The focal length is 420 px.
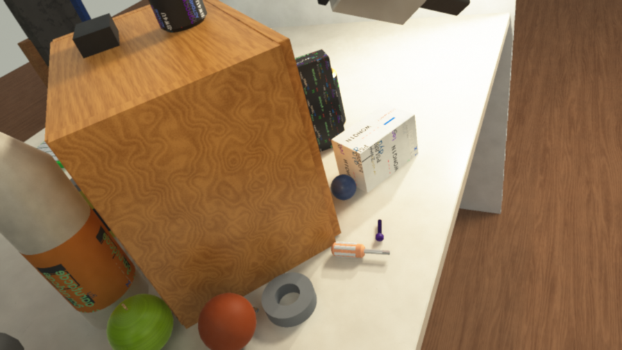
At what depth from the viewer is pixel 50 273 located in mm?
494

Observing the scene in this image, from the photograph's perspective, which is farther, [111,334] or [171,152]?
[111,334]

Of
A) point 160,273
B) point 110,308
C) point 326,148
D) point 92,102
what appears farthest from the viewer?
point 326,148

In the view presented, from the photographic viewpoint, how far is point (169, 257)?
47.3 centimetres

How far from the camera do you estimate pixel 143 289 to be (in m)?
0.588

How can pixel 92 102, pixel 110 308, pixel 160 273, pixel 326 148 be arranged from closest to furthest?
pixel 92 102 → pixel 160 273 → pixel 110 308 → pixel 326 148

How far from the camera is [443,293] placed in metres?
1.290

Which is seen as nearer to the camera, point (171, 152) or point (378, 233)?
point (171, 152)

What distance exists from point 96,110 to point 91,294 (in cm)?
25.6

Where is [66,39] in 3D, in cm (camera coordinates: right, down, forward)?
(-37.1, -20.6, 63.9)

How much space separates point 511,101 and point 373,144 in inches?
64.16

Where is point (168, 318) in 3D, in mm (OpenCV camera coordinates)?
(-172, 172, 508)

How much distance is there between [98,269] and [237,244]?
175mm

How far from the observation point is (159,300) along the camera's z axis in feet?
1.692

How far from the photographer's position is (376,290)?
0.517m

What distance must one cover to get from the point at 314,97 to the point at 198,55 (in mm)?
289

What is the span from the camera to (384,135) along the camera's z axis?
63.1 centimetres

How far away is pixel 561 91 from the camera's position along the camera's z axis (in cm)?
195.2

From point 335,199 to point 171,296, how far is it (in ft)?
0.923

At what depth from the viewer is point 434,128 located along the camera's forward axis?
2.458ft

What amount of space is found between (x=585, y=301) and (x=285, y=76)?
1.171m

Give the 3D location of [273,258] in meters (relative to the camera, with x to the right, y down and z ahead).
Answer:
(-0.048, 0.109, 0.549)
